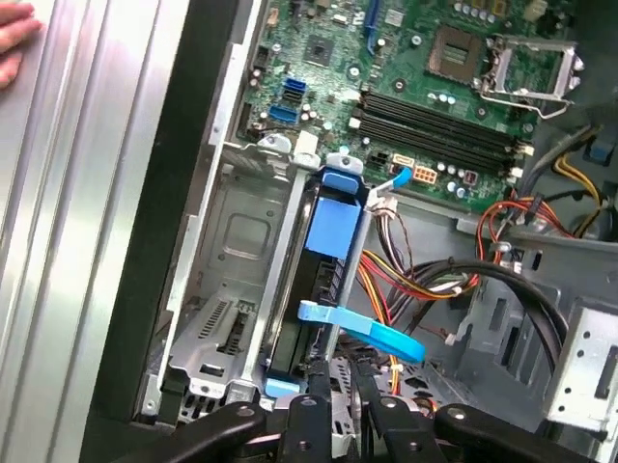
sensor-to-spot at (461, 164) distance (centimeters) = 32.4
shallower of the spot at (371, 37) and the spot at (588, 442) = spot at (588, 442)
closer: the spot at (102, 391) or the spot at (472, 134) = spot at (102, 391)
